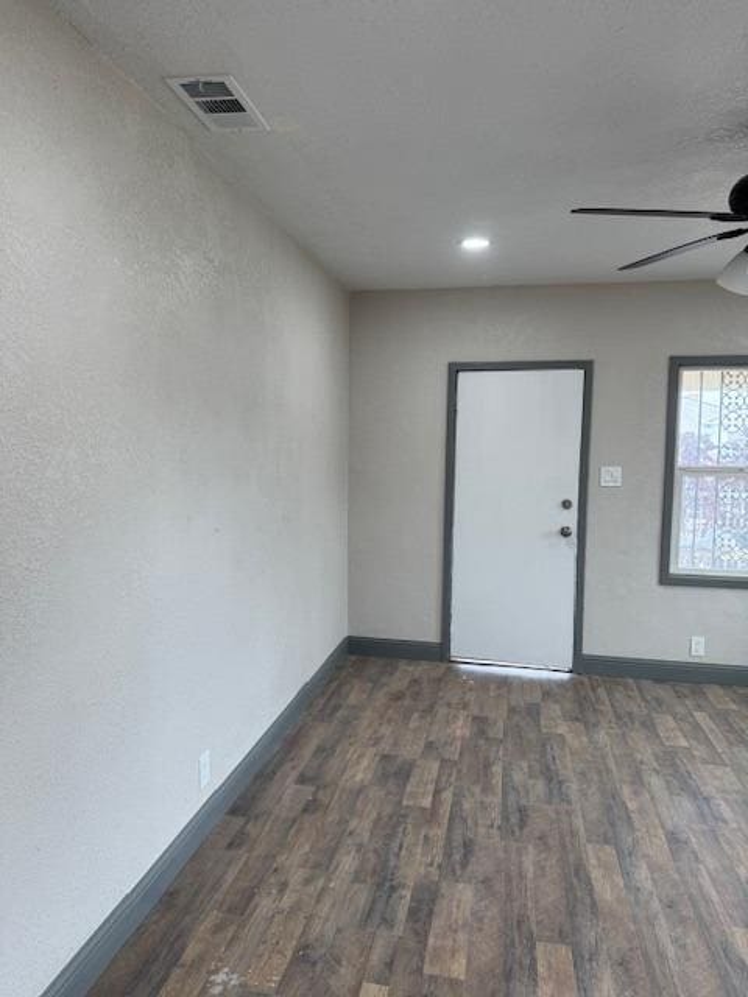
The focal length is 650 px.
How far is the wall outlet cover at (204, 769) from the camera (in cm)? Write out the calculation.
Edges: (203, 751), (204, 788)
Real size ≈ 14.5 cm
Size in pixels = √((204 - 203)² + (788 - 751)²) = 37 px
Distance = focal length × real size / size in pixels = 650 × 14.5 / 37 = 254.7 cm
